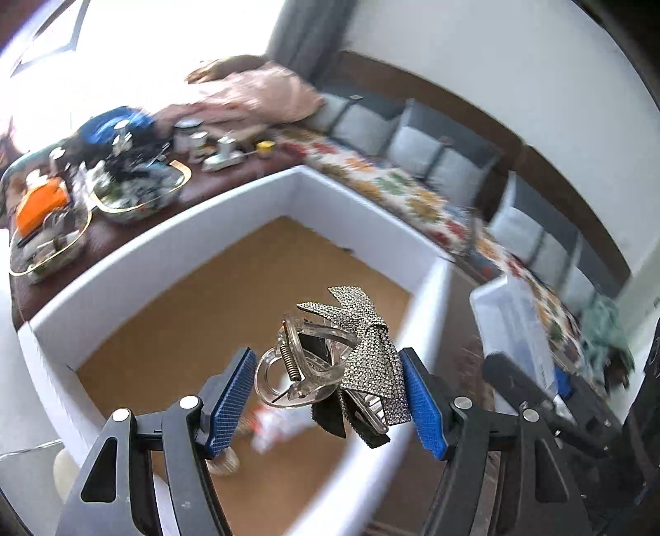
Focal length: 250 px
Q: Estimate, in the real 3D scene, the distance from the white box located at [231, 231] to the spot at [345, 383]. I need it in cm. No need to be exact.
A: 31
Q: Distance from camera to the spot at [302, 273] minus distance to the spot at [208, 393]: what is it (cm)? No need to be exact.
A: 31
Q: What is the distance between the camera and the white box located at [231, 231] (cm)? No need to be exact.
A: 35
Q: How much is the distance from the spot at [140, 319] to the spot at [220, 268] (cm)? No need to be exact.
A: 14
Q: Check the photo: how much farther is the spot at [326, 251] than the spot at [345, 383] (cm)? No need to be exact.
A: 34
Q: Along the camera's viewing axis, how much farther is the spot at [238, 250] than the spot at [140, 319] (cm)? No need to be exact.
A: 13
